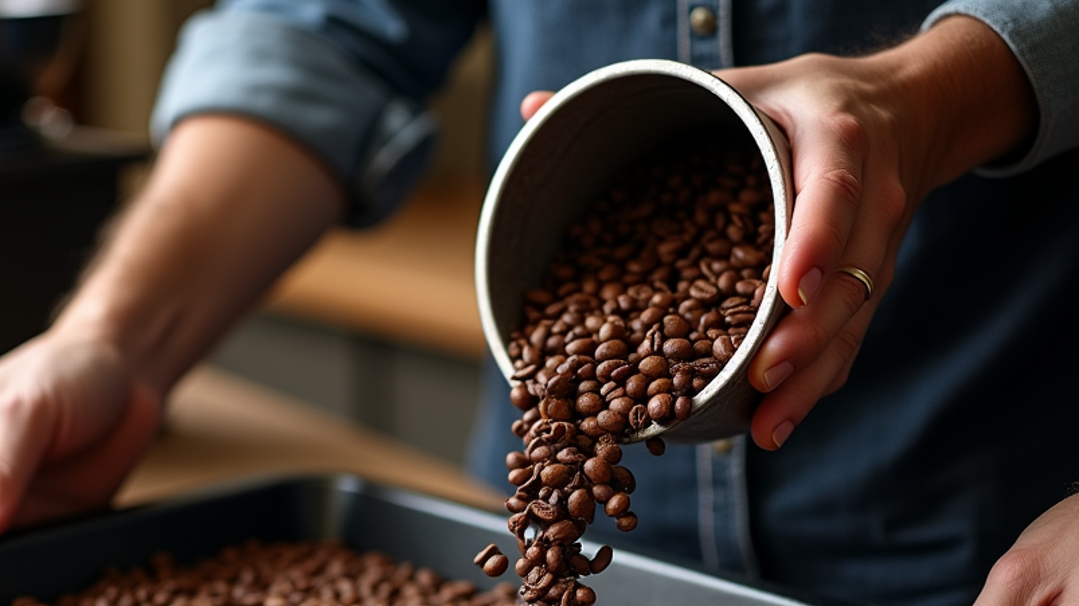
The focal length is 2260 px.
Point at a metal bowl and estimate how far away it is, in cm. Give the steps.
Pixel: (593, 168)
Opposite edges: (593, 71), (664, 438)
Apparent span = sqrt((664 - 593)^2 + (438 - 71)^2) = 374 px
True span ≈ 12.4 cm
Depth = focal length * true span / apparent span = 2260 * 12.4 / 374 = 74.9 cm
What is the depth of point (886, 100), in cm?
69.4
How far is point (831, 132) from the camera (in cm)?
66.6
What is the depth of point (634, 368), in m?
0.724
